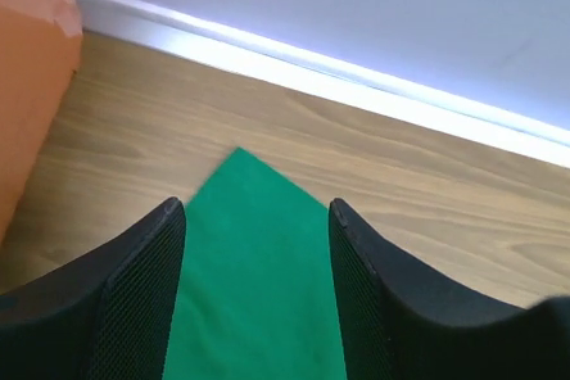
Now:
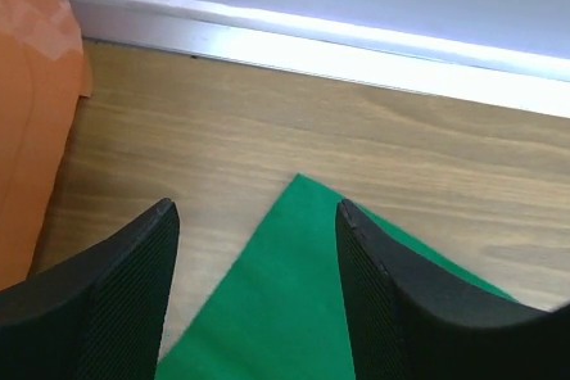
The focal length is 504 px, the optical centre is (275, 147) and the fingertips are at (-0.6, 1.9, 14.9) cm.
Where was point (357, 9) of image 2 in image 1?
[292, 34]
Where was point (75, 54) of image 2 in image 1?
[78, 38]
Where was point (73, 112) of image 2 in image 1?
[68, 82]
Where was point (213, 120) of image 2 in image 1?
[177, 102]
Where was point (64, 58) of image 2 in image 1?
[73, 39]
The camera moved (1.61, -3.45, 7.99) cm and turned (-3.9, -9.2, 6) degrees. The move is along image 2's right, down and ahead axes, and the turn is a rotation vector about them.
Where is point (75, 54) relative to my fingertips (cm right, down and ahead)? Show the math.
Same point in image 1: (78, 38)
Lens distortion: small
Corrected for the turn = (78, 38) rotated by (3.9, 9.2, -6) degrees = (153, 24)
Shift in x = 153 - 75 = 78 px
Pixels from centre = 153 - 275 = -122 px
Depth = (focal length * move right - pixels from centre * move ahead) / shift = (504 * 1.61 - (-122) * 7.99) / 78 = (811.44 - (-974.78)) / 78 = 1786.22 / 78 = 22.9 cm
Right of the camera = (x - centre x) * depth / focal length = (75 - 275) * 22.9 / 504 = -9.1 cm
Down from the camera = (y - centre y) * depth / focal length = (54 - 147) * 22.9 / 504 = -4.2 cm
Offset = (right, down, depth) - fingertips = (-9.1, -4.2, 22.9) - (-0.6, 1.9, 14.9) = (-8.5, -6.1, 8.0) cm
Between the fingers? no
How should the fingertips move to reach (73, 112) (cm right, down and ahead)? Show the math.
Same point in image 1: (68, 82)
Lens distortion: small
Corrected for the turn = (68, 82) rotated by (3.9, 9.2, -6) degrees = (149, 68)
Shift in x = 149 - 73 = 76 px
Pixels from centre = 149 - 275 = -126 px
Depth = (focal length * move right - pixels from centre * move ahead) / shift = (504 * 1.61 - (-126) * 7.99) / 76 = (811.44 - (-1006.74)) / 76 = 1818.18 / 76 = 23.9 cm
Right of the camera = (x - centre x) * depth / focal length = (73 - 275) * 23.9 / 504 = -9.6 cm
Down from the camera = (y - centre y) * depth / focal length = (112 - 147) * 23.9 / 504 = -1.7 cm
Offset = (right, down, depth) - fingertips = (-9.6, -1.7, 23.9) - (-0.6, 1.9, 14.9) = (-9.0, -3.6, 9.0) cm
Between the fingers? no
